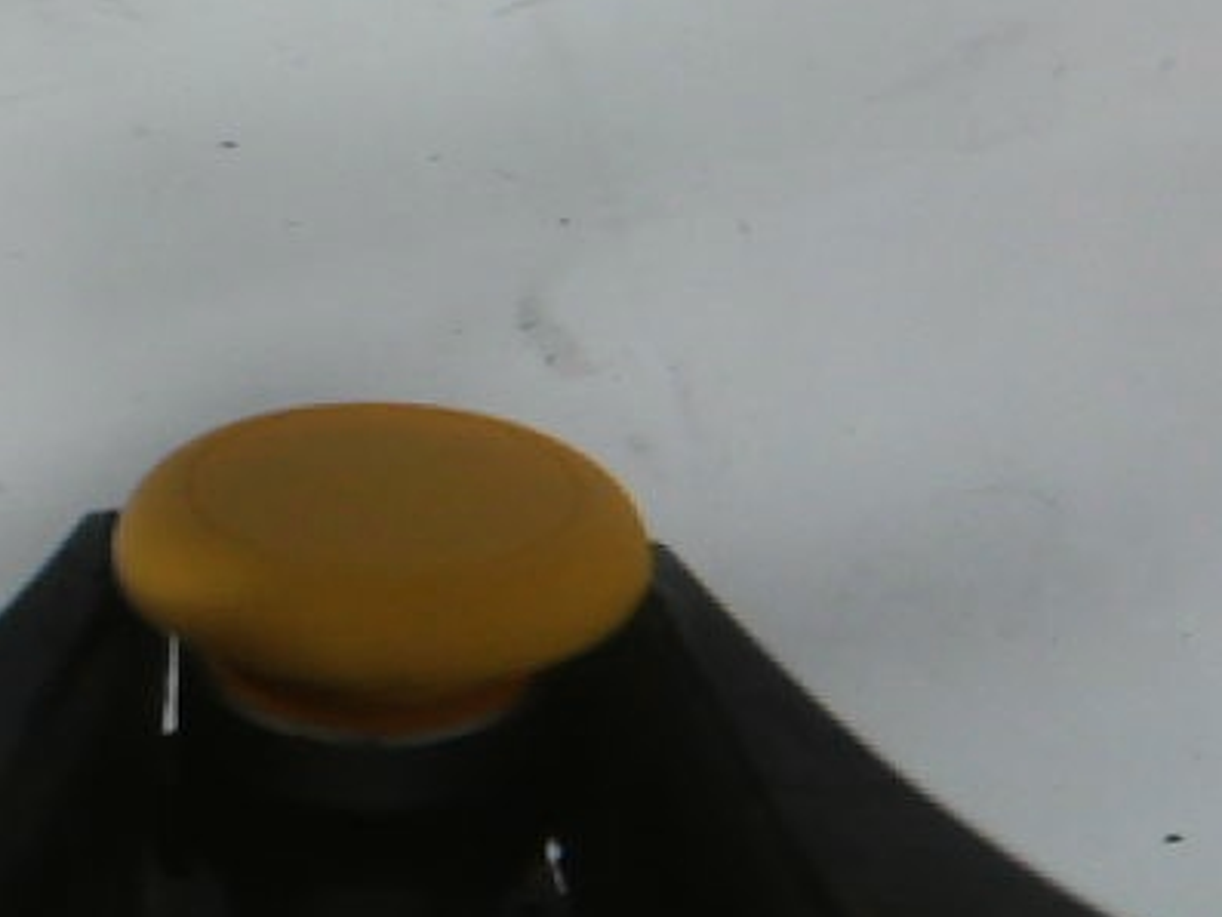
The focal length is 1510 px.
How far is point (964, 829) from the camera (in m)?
0.08
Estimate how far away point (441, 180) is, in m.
0.24
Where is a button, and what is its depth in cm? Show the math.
Location: (370, 567)
Endpoints: (118, 569), (647, 569)
Apparent size = 647 − 118 = 529 px
True size ≈ 3.7 cm
Distance from the camera = focal length × true size ÷ apparent size = 1510 × 3.7 ÷ 529 = 10.6 cm
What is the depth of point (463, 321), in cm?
24.3
